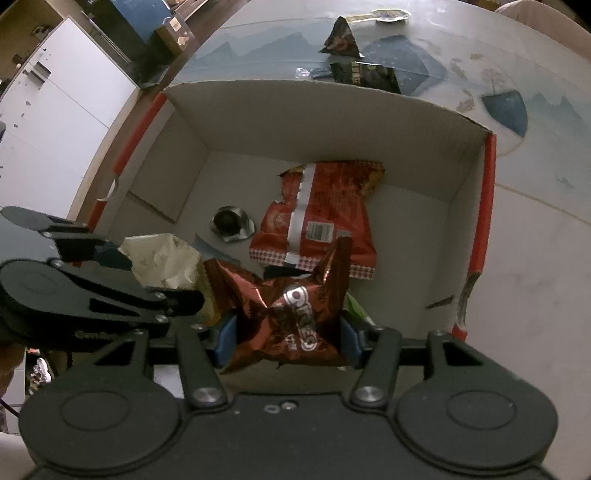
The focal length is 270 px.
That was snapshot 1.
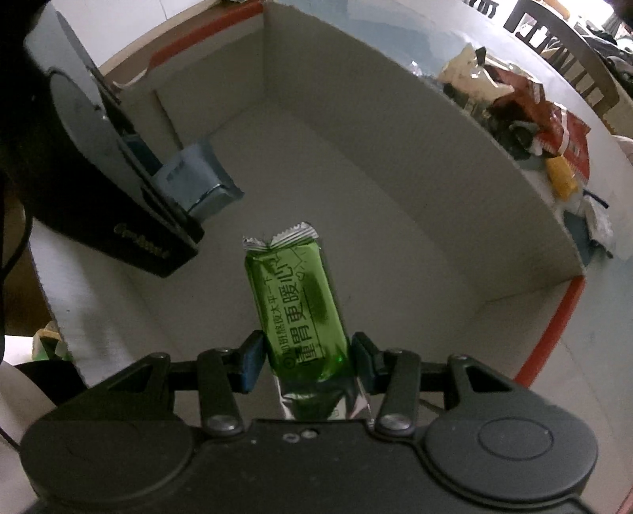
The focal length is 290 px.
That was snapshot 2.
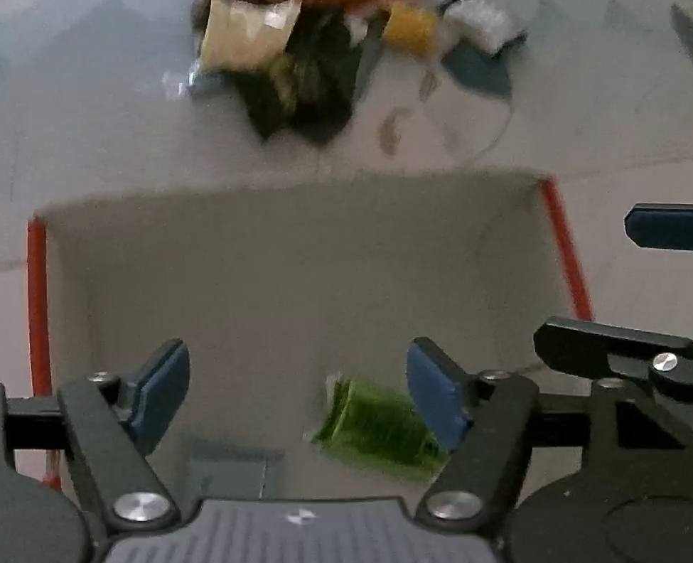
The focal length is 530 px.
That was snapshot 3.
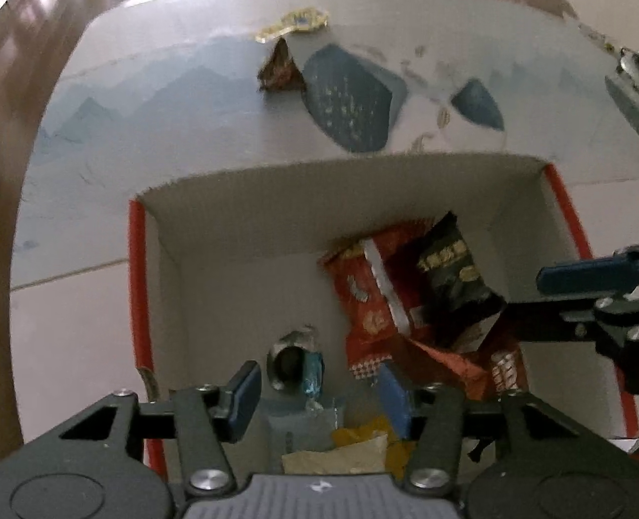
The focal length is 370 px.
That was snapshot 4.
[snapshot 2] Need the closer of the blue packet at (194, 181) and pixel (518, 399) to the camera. Pixel (518, 399)
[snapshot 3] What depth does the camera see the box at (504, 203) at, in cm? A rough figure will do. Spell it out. Thirty-two centimetres
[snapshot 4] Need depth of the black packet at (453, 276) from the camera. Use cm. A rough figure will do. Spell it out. Twenty-three centimetres
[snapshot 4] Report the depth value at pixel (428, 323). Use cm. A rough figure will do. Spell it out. Twenty-four centimetres
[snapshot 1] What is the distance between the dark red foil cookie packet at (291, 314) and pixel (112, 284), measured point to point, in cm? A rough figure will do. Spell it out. Nine centimetres
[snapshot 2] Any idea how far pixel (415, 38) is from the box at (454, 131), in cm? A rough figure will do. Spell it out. Twenty-eight centimetres
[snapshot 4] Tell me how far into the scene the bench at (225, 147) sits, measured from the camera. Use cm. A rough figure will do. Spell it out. Thirty-three centimetres
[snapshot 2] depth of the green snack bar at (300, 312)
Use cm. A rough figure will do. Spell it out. Fourteen centimetres
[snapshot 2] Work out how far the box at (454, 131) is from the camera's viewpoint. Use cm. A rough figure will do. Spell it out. Thirteen centimetres
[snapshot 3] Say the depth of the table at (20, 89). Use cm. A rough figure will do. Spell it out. Thirty-four centimetres
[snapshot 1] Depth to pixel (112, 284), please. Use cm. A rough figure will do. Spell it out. Twelve centimetres
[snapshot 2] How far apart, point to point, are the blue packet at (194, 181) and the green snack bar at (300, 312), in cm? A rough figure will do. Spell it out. Ten centimetres
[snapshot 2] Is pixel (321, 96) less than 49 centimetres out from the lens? Yes
